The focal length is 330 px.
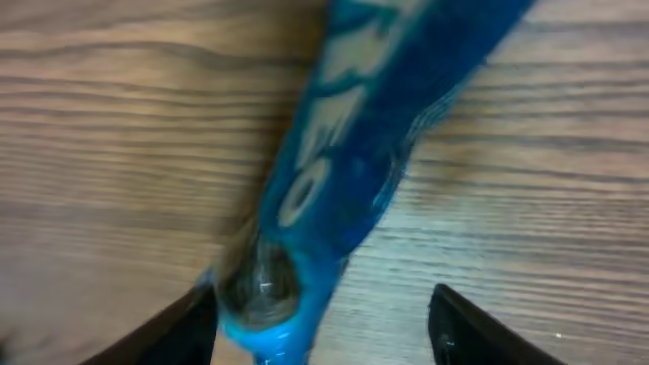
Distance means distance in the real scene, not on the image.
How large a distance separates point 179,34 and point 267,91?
0.033m

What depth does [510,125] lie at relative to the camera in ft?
0.321

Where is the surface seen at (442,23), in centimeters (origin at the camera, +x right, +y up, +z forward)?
(3.0, 3.9, 8.1)

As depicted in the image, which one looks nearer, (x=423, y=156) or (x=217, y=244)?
(x=423, y=156)

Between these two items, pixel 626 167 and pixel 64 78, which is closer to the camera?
pixel 626 167

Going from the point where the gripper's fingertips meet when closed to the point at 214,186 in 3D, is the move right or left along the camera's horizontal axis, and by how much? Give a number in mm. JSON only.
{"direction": "left", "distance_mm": 41}

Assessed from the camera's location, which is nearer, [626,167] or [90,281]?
[626,167]

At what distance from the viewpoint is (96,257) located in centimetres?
15.6

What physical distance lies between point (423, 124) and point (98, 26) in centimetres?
11.2

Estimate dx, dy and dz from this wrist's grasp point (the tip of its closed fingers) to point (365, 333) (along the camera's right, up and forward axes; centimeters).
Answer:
(1.9, -3.1, 4.8)

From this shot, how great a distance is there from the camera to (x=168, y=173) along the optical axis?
0.129 meters

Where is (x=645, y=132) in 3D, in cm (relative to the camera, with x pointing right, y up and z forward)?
(9.1, 1.4, 9.2)

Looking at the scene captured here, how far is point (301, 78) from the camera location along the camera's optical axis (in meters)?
0.104

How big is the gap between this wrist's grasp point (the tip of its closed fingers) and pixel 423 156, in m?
0.055

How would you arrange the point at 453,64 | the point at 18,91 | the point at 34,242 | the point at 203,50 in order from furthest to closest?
the point at 34,242 > the point at 18,91 > the point at 203,50 > the point at 453,64

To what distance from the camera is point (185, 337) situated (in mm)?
74

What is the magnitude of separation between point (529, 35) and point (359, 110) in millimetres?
51

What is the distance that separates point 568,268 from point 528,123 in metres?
0.055

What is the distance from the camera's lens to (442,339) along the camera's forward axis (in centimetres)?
8.5

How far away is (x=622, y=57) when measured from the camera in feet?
0.282

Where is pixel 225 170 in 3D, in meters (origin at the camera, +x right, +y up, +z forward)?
(-0.036, 0.004, 0.123)

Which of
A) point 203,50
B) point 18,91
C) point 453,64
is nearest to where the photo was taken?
point 453,64

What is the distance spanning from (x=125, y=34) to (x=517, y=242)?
15.1cm

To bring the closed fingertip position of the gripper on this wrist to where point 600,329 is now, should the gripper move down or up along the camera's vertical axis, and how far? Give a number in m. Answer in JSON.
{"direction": "down", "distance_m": 0.020}

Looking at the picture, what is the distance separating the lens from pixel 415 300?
13.0 centimetres

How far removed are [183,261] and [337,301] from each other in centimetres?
7.0

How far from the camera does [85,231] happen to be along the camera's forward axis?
0.151 metres
